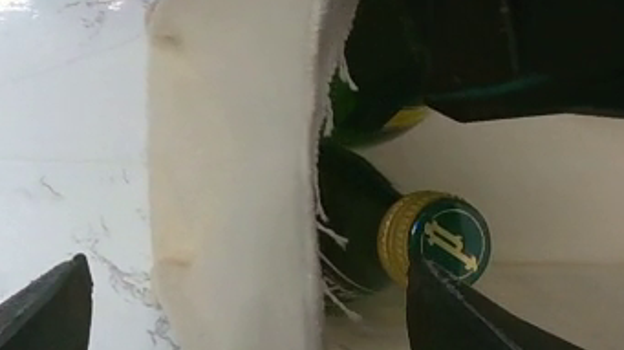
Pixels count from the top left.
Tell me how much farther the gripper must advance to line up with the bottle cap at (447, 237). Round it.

About 3 cm.

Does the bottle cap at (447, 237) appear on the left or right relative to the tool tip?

Right for the bottle cap at (447, 237).

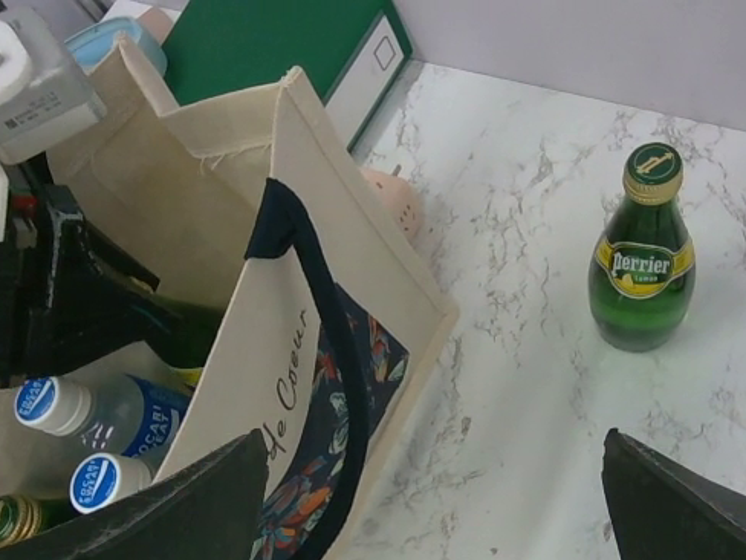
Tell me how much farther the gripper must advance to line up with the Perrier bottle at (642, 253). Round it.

About 18 cm.

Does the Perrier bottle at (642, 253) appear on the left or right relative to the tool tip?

Right for the Perrier bottle at (642, 253).

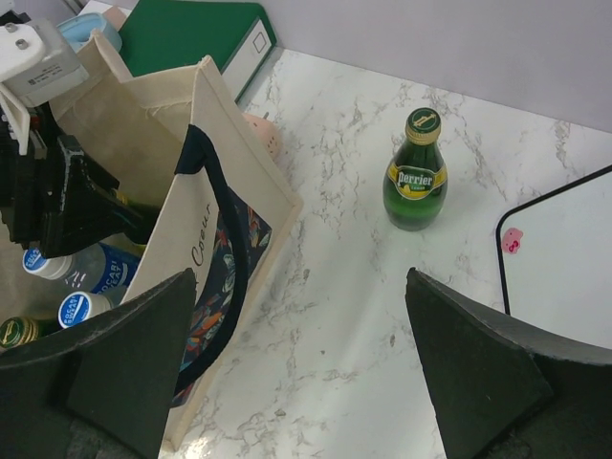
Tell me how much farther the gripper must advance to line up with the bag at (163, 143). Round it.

About 26 cm.

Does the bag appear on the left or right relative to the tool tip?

Left for the bag.

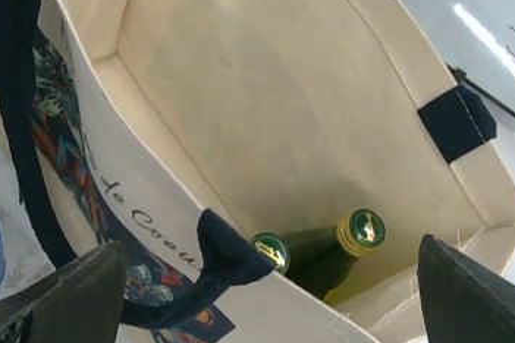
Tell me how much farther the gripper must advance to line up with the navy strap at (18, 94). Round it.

About 16 cm.

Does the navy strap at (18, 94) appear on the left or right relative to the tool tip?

Left for the navy strap at (18, 94).

